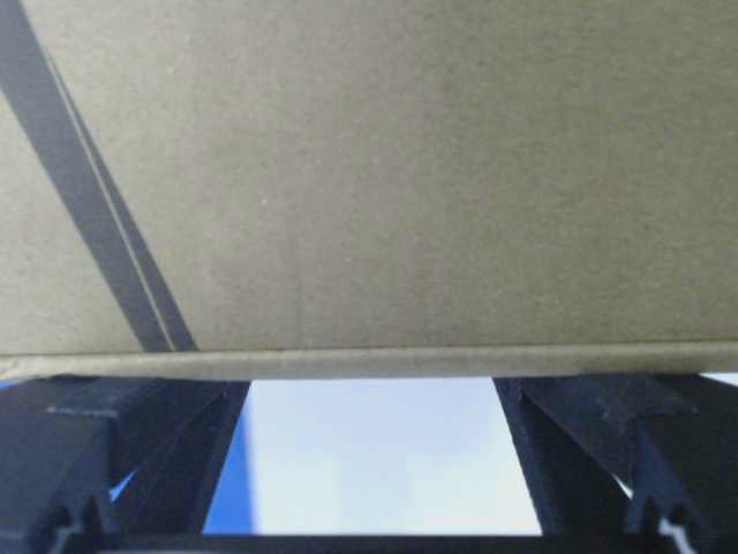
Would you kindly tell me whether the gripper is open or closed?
The gripper appears to be open, with a wide gap between its two fingers.
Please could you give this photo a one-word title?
Cardboard
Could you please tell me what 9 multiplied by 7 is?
9 multiplied by 7 is 63.
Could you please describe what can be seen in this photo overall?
A flat, brown surface that looks like cardboard fills most of the view, with dark slanted stripes on its left side. Below its edge are two dark gripper fingers, with a blurry white and blue background between them.
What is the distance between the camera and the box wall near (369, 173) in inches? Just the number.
4
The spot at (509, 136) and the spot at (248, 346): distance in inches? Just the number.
2
